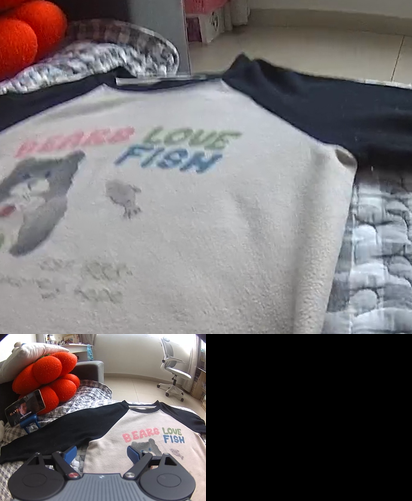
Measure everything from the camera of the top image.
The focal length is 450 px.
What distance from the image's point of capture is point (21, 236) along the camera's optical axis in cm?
27.4

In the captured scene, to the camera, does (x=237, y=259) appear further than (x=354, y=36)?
No

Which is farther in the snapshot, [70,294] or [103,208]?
[103,208]

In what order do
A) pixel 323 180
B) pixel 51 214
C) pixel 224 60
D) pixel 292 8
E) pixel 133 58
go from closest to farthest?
pixel 323 180
pixel 51 214
pixel 133 58
pixel 224 60
pixel 292 8

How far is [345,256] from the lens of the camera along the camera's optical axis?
217 millimetres

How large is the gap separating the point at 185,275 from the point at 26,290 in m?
0.095

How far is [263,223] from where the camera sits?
24.4 centimetres

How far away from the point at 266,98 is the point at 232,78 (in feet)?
0.206

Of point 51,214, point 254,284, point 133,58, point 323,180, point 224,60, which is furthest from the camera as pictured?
point 224,60

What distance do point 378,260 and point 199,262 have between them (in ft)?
0.305

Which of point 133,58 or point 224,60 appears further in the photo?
point 224,60

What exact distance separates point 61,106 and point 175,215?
9.38 inches

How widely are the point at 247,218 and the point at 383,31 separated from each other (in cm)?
200.9

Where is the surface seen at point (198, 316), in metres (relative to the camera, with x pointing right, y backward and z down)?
(-0.005, -0.196, 0.068)

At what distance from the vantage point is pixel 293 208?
0.248m

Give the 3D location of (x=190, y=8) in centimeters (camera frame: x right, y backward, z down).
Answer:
(-9.6, -195.5, -72.8)

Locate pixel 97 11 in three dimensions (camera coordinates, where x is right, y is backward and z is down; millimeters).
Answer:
(-205, -762, -286)

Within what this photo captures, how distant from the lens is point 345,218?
9.04 inches

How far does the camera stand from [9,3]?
2.087ft

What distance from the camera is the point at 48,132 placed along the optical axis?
0.402m

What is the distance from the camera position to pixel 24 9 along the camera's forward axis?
673 mm

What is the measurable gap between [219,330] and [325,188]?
107 millimetres

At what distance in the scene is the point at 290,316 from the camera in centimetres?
18.6
